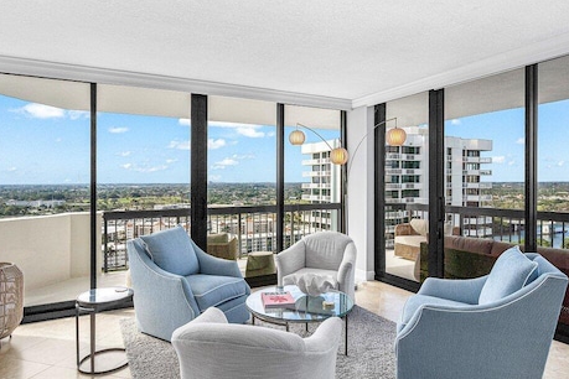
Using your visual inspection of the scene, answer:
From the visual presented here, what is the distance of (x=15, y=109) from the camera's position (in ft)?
13.8

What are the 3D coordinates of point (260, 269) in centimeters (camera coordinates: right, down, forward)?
(-32, 108, 560)

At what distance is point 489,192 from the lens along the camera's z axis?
433 cm

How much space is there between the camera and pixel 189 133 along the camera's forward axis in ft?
16.5

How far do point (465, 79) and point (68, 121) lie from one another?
429 centimetres

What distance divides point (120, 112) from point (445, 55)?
352 cm

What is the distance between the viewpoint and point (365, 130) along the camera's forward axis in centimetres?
584

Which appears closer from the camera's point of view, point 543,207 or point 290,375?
point 290,375

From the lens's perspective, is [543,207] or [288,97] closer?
[543,207]

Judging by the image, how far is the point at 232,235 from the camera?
213 inches

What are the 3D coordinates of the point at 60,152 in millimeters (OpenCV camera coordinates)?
(-2405, -395, 4382)

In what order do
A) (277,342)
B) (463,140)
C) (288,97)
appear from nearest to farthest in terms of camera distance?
(277,342) → (463,140) → (288,97)

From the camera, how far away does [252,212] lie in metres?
5.55

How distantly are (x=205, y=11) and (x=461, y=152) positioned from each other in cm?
320

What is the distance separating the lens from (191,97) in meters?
5.00

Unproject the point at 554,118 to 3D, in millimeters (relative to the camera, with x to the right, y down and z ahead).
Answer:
(2427, -643, 3681)

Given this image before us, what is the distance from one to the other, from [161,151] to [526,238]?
400 cm

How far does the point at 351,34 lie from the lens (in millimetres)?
3279

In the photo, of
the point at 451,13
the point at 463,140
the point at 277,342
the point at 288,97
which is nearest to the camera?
the point at 277,342

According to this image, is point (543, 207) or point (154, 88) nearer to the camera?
point (543, 207)

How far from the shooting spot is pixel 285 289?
12.4 ft

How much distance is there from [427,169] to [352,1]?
285 centimetres

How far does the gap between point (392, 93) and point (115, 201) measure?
11.9 feet
